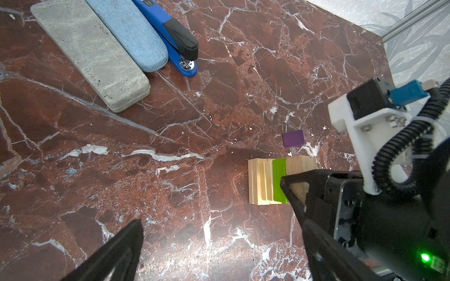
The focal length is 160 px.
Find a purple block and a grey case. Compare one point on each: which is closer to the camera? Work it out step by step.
Purple block: at (293, 138), depth ≈ 34.5 cm
Grey case: at (68, 19), depth ≈ 22.2 cm
Comparison: 22.2 < 34.5
Answer: grey case
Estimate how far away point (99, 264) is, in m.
0.064
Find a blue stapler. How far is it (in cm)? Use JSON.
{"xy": [180, 41], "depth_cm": 25.0}
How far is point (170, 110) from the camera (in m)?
0.280
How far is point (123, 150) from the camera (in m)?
0.243
